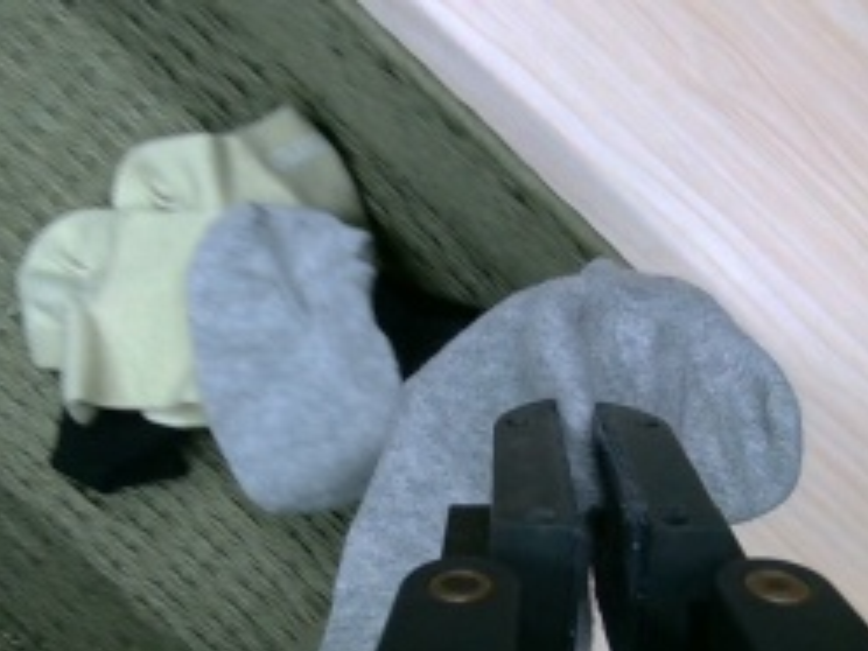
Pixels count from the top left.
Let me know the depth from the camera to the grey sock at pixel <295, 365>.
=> Around 10.7 in.
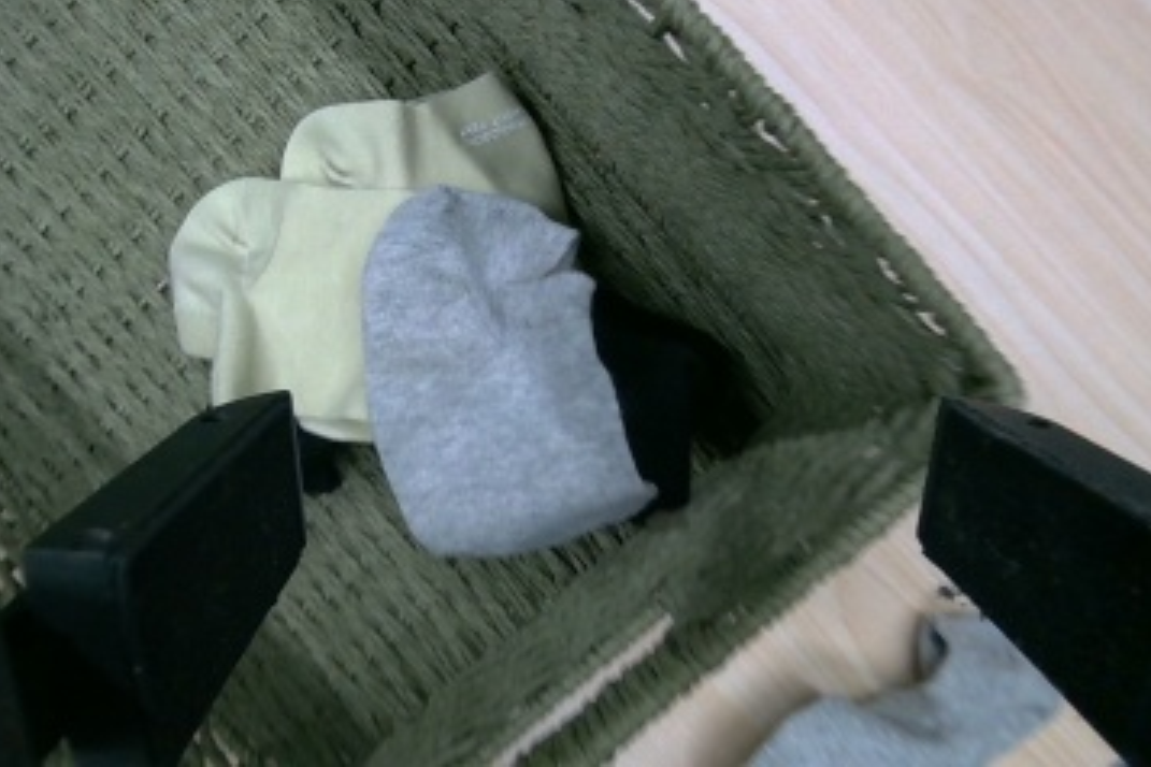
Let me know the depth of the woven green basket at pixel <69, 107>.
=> Around 10.3 in.
